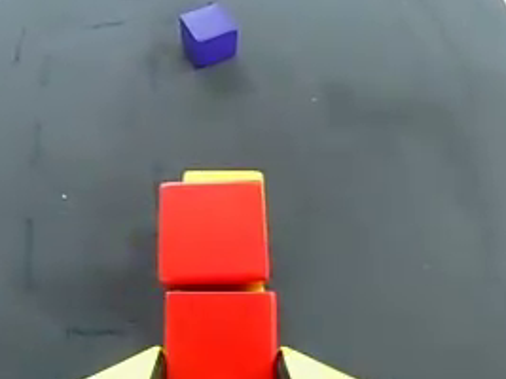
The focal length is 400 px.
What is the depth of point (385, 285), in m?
0.23
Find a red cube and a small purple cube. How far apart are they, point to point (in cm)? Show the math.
Red cube: at (220, 334), depth ~ 10.1 cm
Small purple cube: at (207, 31), depth ~ 25.7 cm
Difference across the image ~ 15.2 cm
Depth difference = 25.7 - 10.1 = 15.6 cm
Total distance = sqrt(difference across the image**2 + depth difference**2) = sqrt(15.2**2 + 15.6**2) = 21.8 cm
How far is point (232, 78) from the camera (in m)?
0.28
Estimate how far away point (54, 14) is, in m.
0.30
